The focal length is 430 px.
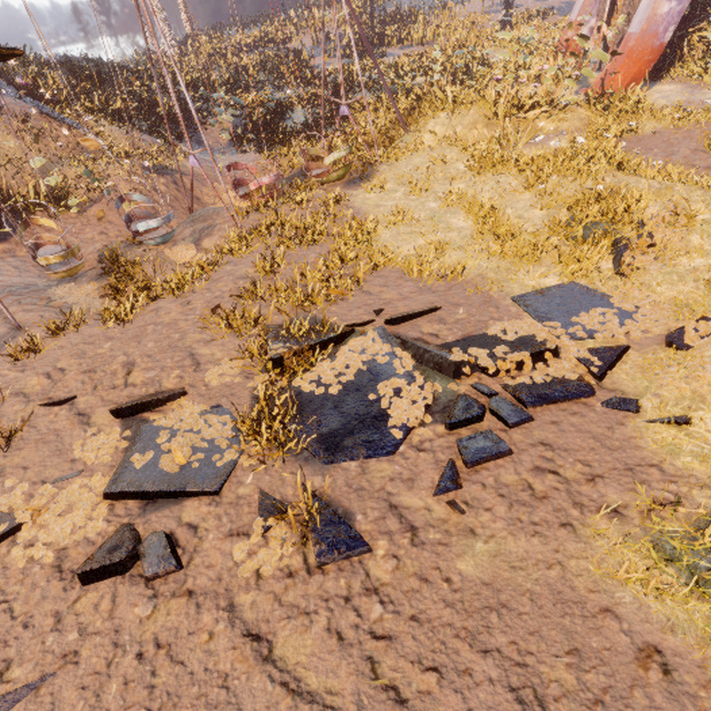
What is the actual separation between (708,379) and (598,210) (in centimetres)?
540

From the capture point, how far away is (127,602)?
183 inches

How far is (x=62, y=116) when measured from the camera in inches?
627

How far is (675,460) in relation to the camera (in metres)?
5.35

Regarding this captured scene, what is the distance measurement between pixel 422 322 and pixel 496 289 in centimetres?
182

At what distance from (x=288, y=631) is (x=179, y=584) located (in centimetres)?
144

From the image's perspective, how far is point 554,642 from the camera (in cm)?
394

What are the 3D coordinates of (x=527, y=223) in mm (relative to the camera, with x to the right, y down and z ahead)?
(4145, -3124, 10653)

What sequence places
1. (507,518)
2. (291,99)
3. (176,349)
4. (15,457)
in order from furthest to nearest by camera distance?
(291,99) → (176,349) → (15,457) → (507,518)

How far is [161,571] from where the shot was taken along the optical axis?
4759 mm

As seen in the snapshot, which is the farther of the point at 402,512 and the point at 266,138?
the point at 266,138

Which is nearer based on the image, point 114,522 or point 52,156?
point 114,522

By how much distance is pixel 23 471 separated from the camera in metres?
6.35

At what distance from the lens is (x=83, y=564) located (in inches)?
193

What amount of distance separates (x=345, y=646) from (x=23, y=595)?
12.6 feet

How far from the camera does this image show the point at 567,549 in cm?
461

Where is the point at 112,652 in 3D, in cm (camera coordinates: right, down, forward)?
(-251, 308, 426)

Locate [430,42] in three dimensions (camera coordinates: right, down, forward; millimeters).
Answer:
(5551, -22930, 33670)

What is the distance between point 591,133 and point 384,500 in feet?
43.6

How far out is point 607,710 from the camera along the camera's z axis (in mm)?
3485

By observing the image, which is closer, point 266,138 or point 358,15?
point 266,138

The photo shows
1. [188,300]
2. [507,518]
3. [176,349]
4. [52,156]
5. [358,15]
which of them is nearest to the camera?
[507,518]

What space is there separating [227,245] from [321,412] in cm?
729
